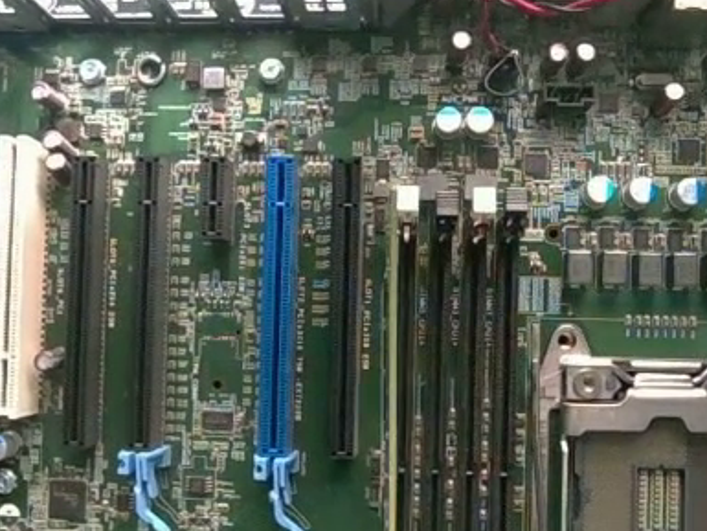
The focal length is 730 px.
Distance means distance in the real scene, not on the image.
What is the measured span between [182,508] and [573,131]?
0.558ft

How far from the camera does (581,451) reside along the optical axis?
8.45 inches

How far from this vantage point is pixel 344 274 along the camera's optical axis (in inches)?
8.76

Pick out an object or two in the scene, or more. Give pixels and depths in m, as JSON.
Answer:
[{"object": "motherboard", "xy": [212, 353], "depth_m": 0.228}]

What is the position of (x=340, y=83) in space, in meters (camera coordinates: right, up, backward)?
(-0.004, 0.058, -0.233)

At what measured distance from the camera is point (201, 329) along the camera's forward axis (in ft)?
0.751

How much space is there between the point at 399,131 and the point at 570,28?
6.2 cm

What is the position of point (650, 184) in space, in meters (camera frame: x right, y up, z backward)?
(0.089, 0.024, -0.217)

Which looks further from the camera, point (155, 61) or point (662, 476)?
point (155, 61)

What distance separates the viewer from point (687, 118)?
225 millimetres

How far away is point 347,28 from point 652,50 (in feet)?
0.313

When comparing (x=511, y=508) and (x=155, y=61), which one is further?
(x=155, y=61)

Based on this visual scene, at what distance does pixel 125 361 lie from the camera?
22.9 centimetres

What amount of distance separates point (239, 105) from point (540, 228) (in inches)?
4.05

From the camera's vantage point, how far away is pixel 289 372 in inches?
8.68

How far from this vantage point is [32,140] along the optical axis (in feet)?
0.743

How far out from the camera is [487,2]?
0.221 metres
